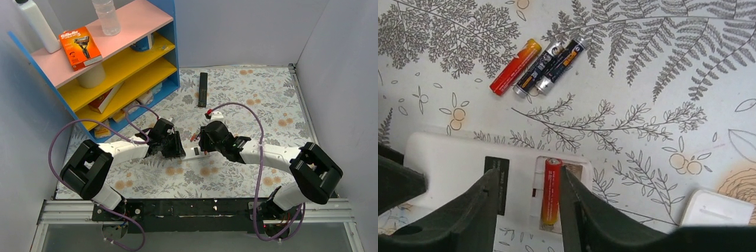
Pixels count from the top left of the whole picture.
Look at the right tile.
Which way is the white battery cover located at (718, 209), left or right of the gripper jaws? Right
